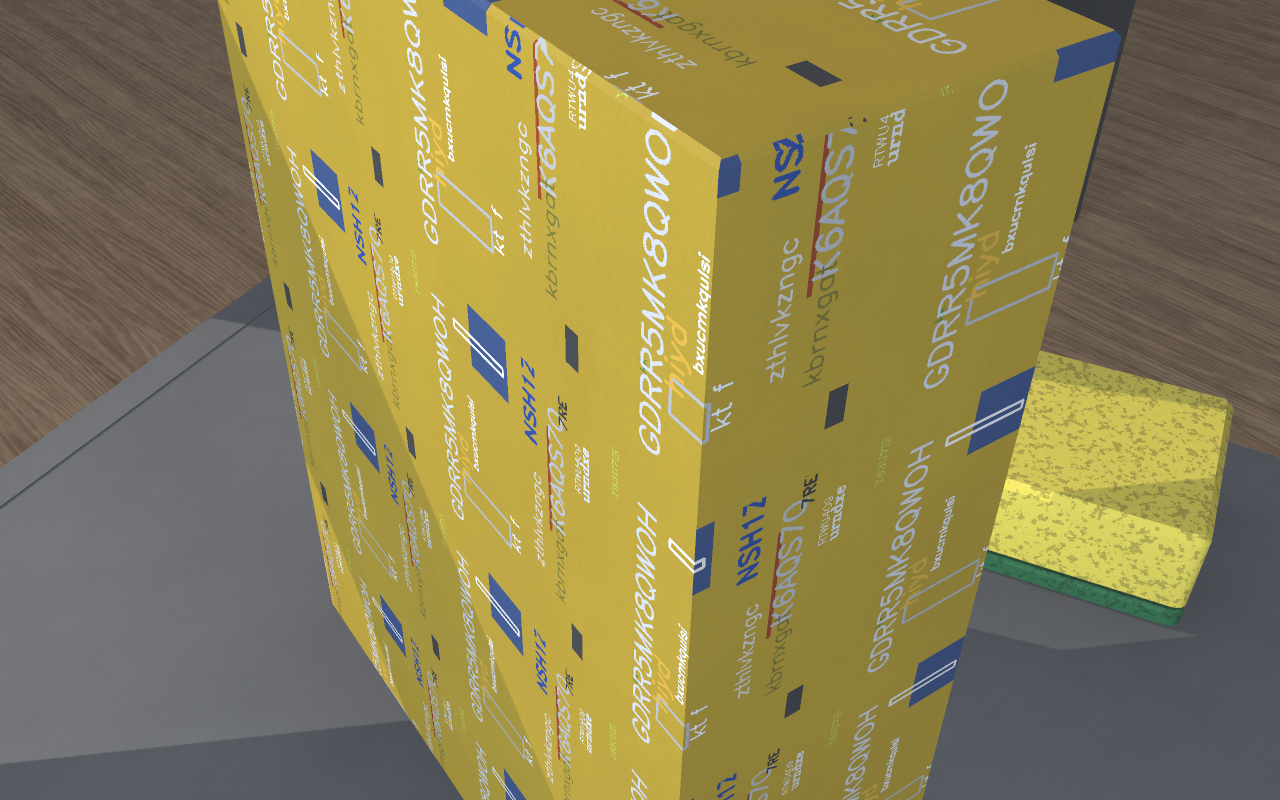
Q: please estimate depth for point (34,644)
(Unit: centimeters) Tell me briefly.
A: Looks like 33.1 centimetres.
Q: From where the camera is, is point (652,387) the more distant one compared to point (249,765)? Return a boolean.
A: False
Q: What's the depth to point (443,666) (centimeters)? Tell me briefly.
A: Roughly 27.1 centimetres.
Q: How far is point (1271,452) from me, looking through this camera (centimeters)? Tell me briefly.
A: Estimated at 230.0 centimetres.
